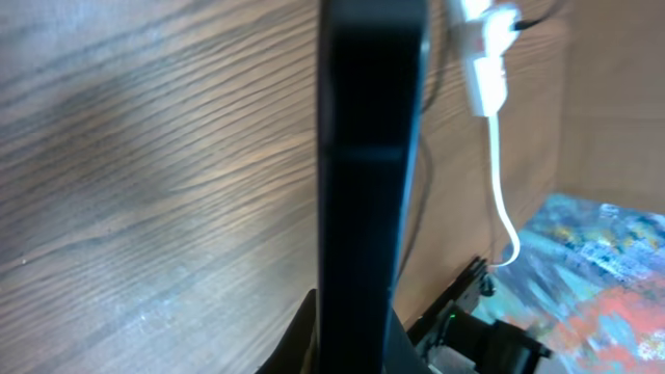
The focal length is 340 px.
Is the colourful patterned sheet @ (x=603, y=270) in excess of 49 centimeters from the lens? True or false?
true
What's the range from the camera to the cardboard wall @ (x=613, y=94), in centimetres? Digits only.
70.1
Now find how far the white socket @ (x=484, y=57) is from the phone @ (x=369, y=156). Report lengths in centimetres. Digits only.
47.7
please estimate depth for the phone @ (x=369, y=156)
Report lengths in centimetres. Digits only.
4.3
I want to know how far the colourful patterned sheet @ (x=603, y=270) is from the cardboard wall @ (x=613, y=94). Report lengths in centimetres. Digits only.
48.0
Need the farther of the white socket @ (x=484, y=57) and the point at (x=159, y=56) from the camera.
white socket @ (x=484, y=57)
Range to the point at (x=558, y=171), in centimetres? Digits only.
85.1
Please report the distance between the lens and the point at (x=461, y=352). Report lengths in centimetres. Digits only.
49.2
